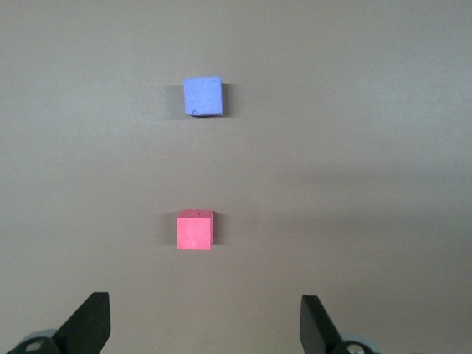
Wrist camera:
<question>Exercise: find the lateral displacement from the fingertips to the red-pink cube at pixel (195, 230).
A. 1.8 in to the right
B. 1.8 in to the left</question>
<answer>B</answer>
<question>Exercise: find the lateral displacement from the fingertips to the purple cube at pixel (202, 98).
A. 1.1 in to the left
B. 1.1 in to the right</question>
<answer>A</answer>
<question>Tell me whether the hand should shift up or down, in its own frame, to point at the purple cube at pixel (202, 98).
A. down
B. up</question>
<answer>B</answer>
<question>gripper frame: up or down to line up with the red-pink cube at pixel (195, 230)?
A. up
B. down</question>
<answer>B</answer>
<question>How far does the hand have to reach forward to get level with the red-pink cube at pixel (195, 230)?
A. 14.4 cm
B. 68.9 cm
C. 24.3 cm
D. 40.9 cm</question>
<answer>D</answer>
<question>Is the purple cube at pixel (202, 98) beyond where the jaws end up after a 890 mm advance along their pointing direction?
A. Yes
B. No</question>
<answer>B</answer>
